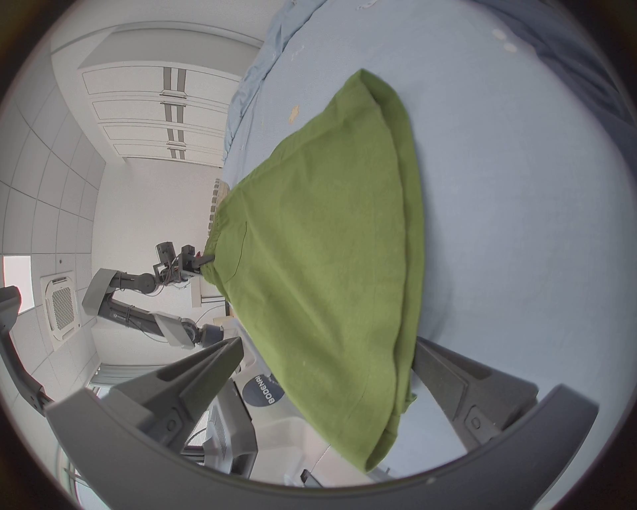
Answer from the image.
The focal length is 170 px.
Q: Need the closer of pixel column 212, row 125 and pixel column 286, row 266 to the camera.
A: pixel column 286, row 266
Q: Need the closer of pixel column 295, row 303 and pixel column 220, row 382 to the camera.
A: pixel column 220, row 382
Q: Need the closer of pixel column 182, row 147 and pixel column 272, row 134 to the camera.
A: pixel column 272, row 134
Q: Distance of pixel column 240, row 257 from the lens, in millimetres?
A: 296mm
Q: How far is pixel column 212, row 125 located from pixel column 220, row 382, in millimetres?
A: 2081mm
